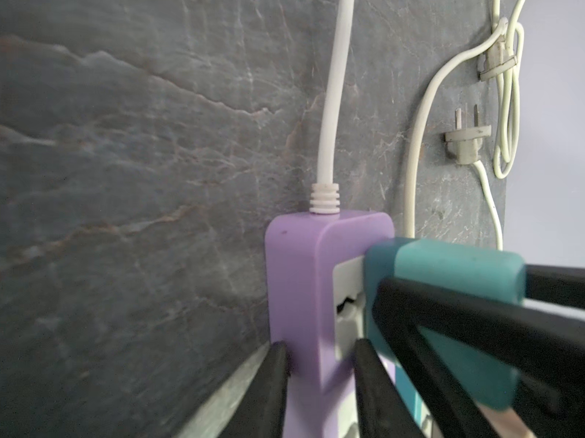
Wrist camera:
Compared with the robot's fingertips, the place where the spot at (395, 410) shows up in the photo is lower.
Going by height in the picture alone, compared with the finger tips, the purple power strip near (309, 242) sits higher.
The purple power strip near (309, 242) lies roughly 44 millimeters from the fingertips.
